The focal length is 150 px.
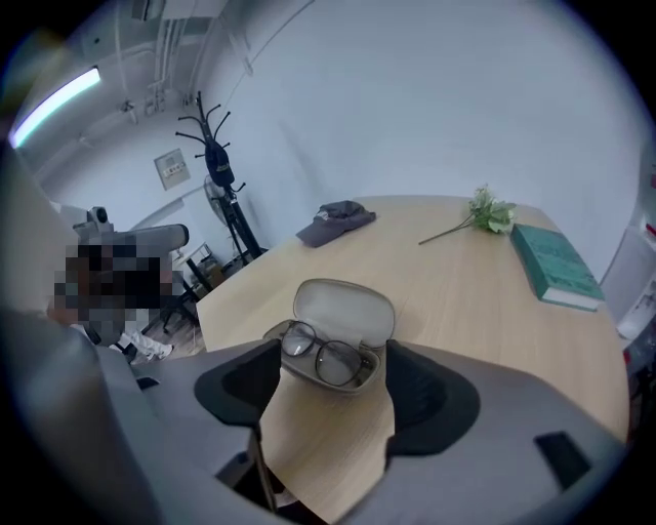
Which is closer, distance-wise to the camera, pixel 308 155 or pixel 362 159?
pixel 362 159

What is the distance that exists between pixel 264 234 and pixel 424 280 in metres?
2.33

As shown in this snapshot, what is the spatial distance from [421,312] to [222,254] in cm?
298.8

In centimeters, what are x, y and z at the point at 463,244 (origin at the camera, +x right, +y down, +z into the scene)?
(35.3, -4.9, 34.0)

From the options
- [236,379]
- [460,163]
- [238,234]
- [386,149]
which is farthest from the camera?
[238,234]

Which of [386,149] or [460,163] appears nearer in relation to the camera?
[460,163]

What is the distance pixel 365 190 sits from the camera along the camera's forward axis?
37.94 inches

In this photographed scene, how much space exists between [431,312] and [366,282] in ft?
0.47

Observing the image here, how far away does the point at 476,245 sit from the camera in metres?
0.32

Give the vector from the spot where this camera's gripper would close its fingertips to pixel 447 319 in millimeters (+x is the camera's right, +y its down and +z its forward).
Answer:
(195, 38, 103)

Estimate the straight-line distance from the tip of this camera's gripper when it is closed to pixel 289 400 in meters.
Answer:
0.17

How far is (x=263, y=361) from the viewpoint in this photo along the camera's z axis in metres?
0.07

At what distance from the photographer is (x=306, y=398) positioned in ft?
0.57

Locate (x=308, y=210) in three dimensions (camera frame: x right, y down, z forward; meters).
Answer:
(-0.214, -0.489, 1.406)

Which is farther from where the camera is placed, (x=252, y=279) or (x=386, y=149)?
(x=386, y=149)

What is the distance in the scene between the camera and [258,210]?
1.98 m

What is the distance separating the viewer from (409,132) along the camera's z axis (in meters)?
0.61

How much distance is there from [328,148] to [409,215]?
2.568 ft

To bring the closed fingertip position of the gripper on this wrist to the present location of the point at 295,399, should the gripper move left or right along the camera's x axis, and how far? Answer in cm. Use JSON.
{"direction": "left", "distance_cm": 4.2}

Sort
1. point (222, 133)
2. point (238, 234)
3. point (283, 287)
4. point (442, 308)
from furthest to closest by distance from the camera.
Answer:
1. point (222, 133)
2. point (238, 234)
3. point (283, 287)
4. point (442, 308)

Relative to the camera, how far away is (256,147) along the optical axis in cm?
130.8

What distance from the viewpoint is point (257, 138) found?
123.2 centimetres

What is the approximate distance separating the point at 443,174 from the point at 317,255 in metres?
0.77

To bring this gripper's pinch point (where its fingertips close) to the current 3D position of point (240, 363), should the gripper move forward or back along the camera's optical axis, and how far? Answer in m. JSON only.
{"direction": "back", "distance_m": 0.052}

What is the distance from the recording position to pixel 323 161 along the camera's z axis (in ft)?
3.33

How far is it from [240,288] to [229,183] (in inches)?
30.96

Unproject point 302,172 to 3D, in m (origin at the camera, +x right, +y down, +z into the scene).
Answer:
(-0.234, -0.753, 1.184)
